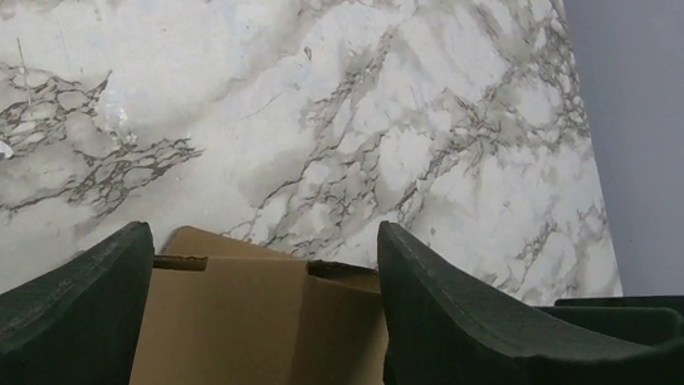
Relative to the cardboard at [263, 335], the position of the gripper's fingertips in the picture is higher.
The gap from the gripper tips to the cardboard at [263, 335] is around 1.1 inches.
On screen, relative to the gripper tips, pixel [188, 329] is lower.
